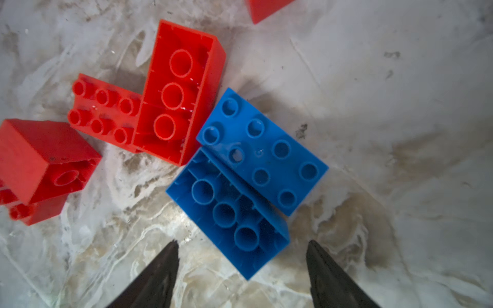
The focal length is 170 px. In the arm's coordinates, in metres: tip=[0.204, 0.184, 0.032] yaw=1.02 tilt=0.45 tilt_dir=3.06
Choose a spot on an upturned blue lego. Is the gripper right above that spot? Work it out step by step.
Upturned blue lego: at (231, 213)
Spot straight below the gripper: (240, 251)
Gap right in the image: about -0.006 m
Gap up in the image: about 0.017 m
Image right, in the arm's axes = (cos(yaw), sin(yaw)) = (cos(1.02), sin(1.02)) = (0.523, 0.852)
Image up, in the arm's axes = (-sin(yaw), cos(yaw)) = (-0.852, 0.523)
Move = gap right * image right + gap up * image up = -0.006 * (0.523, 0.852) + 0.017 * (-0.852, 0.523) = (-0.018, 0.004) m
New position = tip + move = (0.204, 0.184) + (-0.018, 0.004) = (0.186, 0.188) m
Length of the move = sqrt((-0.018)^2 + 0.004^2) = 0.018 m
Lined up (within 0.02 m)? 0.018 < 0.02, so yes
